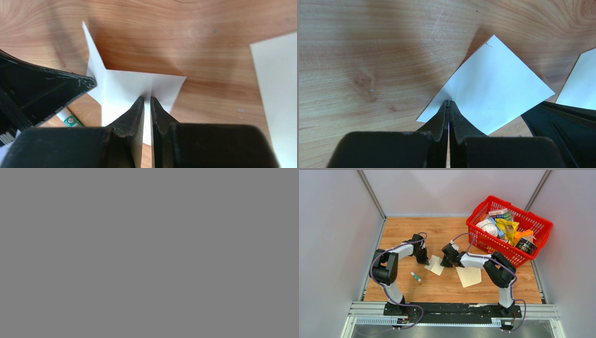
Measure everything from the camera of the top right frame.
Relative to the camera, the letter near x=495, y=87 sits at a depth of 15.3 cm.
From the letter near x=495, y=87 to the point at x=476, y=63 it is 3.9 cm.
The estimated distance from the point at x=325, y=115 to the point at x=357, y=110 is 2.1 cm.
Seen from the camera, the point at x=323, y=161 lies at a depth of 14.3 cm.
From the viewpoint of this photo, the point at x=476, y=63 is 13.0 cm away.
